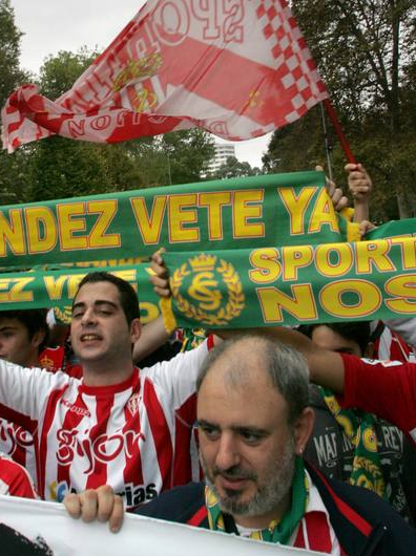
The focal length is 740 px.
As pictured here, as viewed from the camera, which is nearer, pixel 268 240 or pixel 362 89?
pixel 268 240

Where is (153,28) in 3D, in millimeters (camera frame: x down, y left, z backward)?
(-1580, 341, -4616)

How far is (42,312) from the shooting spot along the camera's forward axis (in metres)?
3.86

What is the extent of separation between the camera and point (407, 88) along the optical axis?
21.8 m

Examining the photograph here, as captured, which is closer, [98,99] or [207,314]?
[207,314]

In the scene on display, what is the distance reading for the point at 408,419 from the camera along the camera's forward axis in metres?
2.41

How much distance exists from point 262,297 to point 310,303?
0.14m

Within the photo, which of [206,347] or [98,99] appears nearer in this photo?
[206,347]

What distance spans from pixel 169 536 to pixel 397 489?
4.61ft

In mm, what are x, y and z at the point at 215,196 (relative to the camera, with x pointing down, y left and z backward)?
(-277, -26, -2522)

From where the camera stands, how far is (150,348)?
3.05 m

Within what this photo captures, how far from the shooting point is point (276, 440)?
1.91m

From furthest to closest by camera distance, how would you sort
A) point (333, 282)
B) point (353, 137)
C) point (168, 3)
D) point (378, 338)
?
point (353, 137) > point (168, 3) > point (378, 338) > point (333, 282)

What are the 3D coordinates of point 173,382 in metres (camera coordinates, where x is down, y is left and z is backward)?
(0.37, 0.12, -2.70)

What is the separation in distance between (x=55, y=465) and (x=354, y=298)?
4.14ft

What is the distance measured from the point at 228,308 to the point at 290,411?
43 cm

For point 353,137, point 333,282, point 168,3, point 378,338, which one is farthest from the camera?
point 353,137

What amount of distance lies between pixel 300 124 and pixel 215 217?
21351 mm

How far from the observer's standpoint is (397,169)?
20.8m

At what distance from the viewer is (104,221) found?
259cm

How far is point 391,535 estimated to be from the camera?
6.47ft

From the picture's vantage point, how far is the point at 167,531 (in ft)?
6.10

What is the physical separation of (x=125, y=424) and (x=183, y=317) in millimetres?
547
